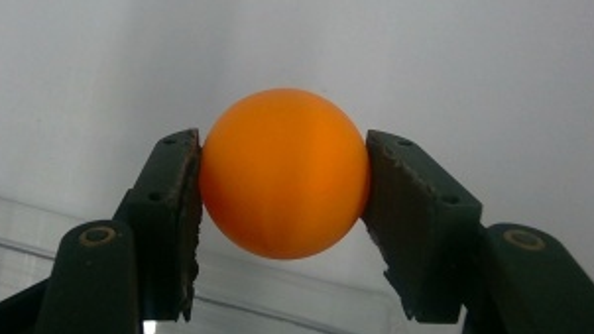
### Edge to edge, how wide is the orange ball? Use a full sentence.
To fit around the orange ball, the fingers should spread 34mm.

